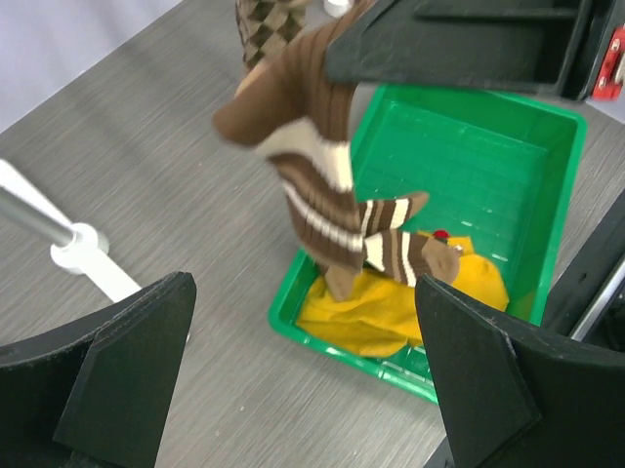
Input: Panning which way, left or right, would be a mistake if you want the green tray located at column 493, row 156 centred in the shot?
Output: left
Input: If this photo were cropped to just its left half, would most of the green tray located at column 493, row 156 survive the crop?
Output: no
